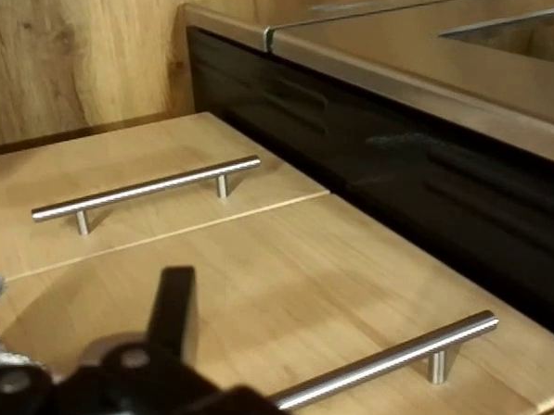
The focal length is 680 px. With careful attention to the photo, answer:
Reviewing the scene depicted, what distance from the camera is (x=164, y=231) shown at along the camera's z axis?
575 mm

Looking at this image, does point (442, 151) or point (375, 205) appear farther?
point (375, 205)

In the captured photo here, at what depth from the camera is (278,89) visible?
26.09 inches

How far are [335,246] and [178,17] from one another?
45.6 centimetres

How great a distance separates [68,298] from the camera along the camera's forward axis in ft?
1.59

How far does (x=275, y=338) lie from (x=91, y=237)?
0.711ft

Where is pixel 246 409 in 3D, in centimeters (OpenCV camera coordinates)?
(-0.4, 2.8, 9.3)

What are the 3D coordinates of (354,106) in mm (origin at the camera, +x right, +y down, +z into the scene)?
(62, -81, 556)

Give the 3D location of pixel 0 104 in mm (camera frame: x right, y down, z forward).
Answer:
(-328, -123, 802)

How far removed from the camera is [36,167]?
2.316 feet

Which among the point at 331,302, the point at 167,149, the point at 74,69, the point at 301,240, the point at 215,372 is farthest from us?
the point at 74,69

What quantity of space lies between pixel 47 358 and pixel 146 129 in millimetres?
404

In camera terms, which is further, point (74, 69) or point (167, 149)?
point (74, 69)

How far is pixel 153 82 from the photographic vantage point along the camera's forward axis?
2.863 feet

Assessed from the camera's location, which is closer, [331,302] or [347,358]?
[347,358]

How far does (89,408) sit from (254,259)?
416mm

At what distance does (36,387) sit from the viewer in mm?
104

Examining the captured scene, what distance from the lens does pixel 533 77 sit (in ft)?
1.53

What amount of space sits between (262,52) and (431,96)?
265 mm

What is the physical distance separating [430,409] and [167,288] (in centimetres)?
25.9

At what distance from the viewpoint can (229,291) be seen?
48.5 centimetres

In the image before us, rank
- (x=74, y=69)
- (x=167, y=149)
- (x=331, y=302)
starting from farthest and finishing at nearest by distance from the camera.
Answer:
1. (x=74, y=69)
2. (x=167, y=149)
3. (x=331, y=302)

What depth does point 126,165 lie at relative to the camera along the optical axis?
694 mm
